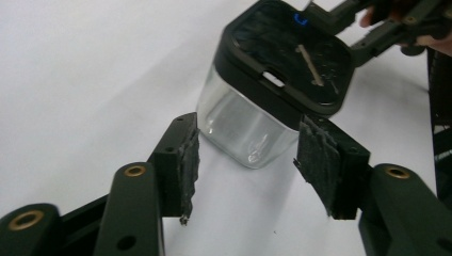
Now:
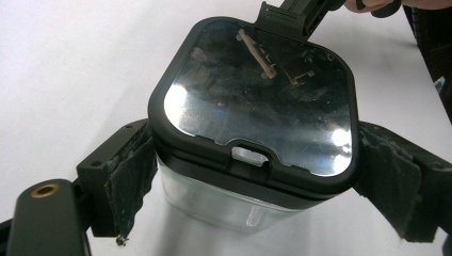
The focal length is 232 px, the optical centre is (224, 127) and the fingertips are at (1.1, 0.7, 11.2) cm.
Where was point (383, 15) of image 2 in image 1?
[410, 53]
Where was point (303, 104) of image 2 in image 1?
[317, 65]
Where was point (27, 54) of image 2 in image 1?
out of view
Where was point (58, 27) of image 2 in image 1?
out of view
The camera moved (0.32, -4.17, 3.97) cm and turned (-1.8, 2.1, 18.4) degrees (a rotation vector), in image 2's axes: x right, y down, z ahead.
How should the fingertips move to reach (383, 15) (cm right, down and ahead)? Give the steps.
In image 1: (410, 53)
Lens distortion: small
Corrected for the turn = (410, 53) rotated by (1.8, -2.1, -18.4) degrees = (366, -6)
Shift in y = -6 − 15 = -21 px
Pixels from centre = -6 − 127 = -133 px
Depth = (focal length × move down − pixels from centre × move ahead) / shift = (232 × (-4.17) − (-133) × 3.97) / (-21) = (-967.44 − (-528.01)) / (-21) = -439.43 / (-21) = 20.9 cm
Right of the camera ≈ 14.5 cm
Down from the camera ≈ -10.2 cm
From the fingertips = (right, down, depth) − fingertips = (14.5, -10.2, 20.9) − (1.1, 0.7, 11.2) = (13.4, -10.9, 9.7) cm
Would closing now pinch that exact spot? no
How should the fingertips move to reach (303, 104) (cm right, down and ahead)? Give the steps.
In image 1: (317, 65)
Lens distortion: small
Corrected for the turn = (317, 65) rotated by (1.8, -2.1, -18.4) degrees = (283, 33)
Shift in y = 33 − 104 = -71 px
Pixels from centre = 33 − 127 = -94 px
Depth = (focal length × move down − pixels from centre × move ahead) / shift = (232 × (-4.17) − (-94) × 3.97) / (-71) = (-967.44 − (-373.18)) / (-71) = -594.26 / (-71) = 8.4 cm
Right of the camera = (x − centre x) × depth / focal length = (303 − 224) × 8.4 / 232 = 2.9 cm
Down from the camera = (y − centre y) × depth / focal length = (104 − 127) × 8.4 / 232 = -0.8 cm
From the fingertips = (right, down, depth) − fingertips = (2.9, -0.8, 8.4) − (1.1, 0.7, 11.2) = (1.8, -1.5, -2.8) cm
Would closing now pinch that exact spot? no
